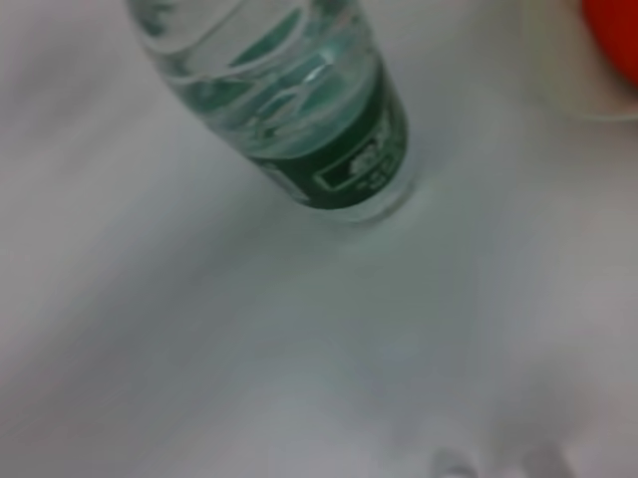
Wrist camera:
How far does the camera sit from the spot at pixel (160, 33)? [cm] Roughly 15.0 cm.
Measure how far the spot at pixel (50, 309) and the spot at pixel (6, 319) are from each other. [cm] I'd say 2.6 cm.
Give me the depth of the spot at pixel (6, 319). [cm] Approximately 30.6 cm.
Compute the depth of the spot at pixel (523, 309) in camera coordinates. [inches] About 9.1 in from the camera.
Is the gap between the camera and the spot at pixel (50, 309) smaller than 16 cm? no
